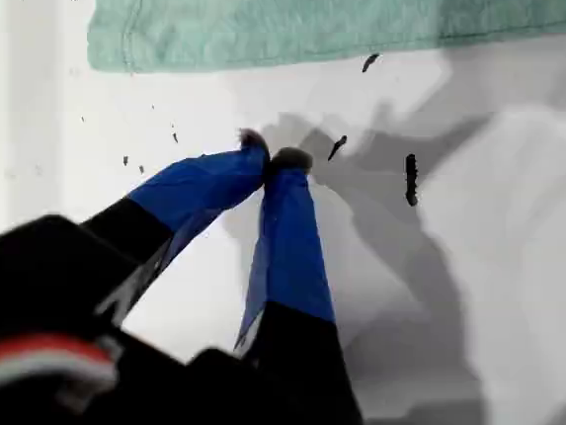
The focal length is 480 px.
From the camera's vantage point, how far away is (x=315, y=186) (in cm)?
17.1

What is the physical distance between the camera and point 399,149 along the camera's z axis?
15.2 centimetres

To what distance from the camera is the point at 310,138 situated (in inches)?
6.54

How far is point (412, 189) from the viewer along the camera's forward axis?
15.4cm

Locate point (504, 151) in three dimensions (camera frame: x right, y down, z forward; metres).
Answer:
(0.062, -0.017, 0.138)

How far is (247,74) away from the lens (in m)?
0.170

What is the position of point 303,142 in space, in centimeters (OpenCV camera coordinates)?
(0.7, -2.4, 16.8)

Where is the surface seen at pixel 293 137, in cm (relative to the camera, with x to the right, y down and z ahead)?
(0.4, -2.6, 16.9)

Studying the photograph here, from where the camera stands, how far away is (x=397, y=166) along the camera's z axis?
15.4cm

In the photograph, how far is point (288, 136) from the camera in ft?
0.557

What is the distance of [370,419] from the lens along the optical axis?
19.1cm

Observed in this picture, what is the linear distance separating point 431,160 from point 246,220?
0.080 m

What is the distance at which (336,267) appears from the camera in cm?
17.5
